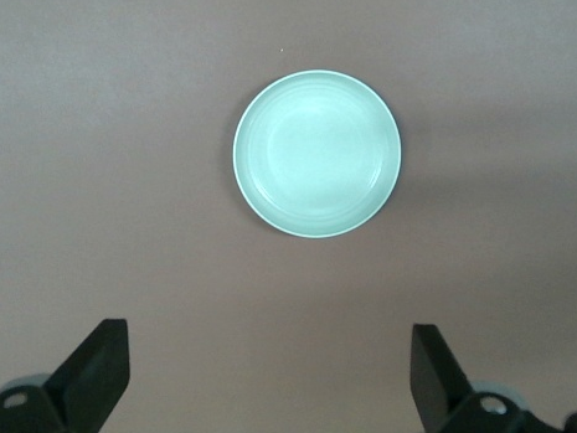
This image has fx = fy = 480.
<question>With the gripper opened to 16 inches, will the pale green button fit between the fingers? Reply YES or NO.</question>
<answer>YES.</answer>
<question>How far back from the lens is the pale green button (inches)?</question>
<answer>Approximately 21 inches.</answer>
